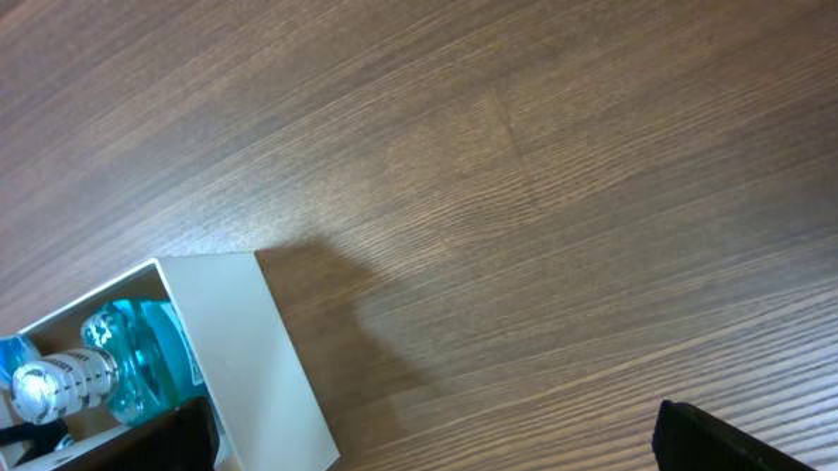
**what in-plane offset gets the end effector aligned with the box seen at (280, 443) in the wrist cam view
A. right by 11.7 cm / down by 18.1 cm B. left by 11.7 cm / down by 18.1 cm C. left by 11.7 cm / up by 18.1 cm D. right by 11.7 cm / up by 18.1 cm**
B. left by 11.7 cm / down by 18.1 cm

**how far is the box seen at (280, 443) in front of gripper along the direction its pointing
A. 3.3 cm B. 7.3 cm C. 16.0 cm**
C. 16.0 cm

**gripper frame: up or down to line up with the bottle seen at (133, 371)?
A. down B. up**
A. down

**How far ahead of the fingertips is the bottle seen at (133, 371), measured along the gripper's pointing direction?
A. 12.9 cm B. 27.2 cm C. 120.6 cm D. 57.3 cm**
A. 12.9 cm

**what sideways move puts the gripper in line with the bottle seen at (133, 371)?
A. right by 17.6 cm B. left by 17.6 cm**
B. left by 17.6 cm

